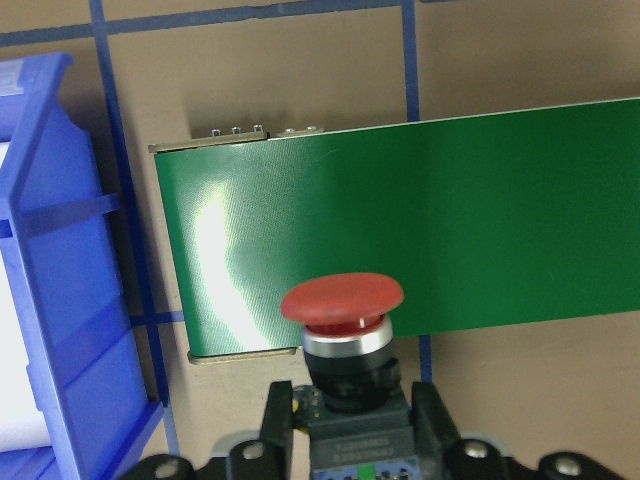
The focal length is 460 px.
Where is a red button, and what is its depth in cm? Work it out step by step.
Location: (345, 299)
Edges: (282, 312), (403, 295)
Size in the image = √((403 - 282)² + (312 - 295)²) = 122 px
Real size ≈ 3.9 cm
Distance = focal length · real size / size in the image = 460 · 3.9 / 122 = 14.7 cm
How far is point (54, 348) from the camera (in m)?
0.29
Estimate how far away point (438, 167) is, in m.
0.32
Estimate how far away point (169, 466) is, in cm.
10.4
